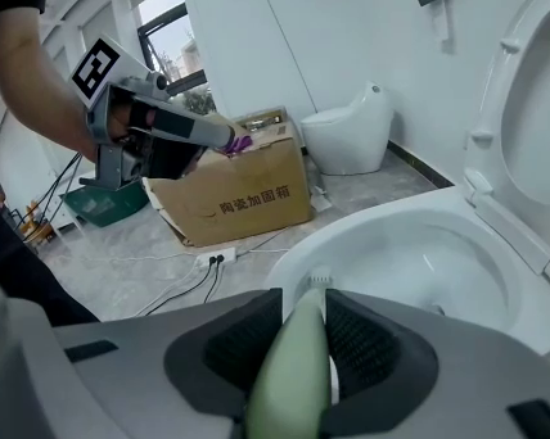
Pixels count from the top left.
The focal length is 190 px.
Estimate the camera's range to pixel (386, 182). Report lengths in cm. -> 114.0
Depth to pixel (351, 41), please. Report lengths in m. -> 1.212
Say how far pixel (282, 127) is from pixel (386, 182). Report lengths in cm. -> 77.3
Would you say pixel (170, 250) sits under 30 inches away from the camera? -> Nope.
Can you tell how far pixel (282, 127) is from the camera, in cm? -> 109.1
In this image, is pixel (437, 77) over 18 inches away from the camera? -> Yep.
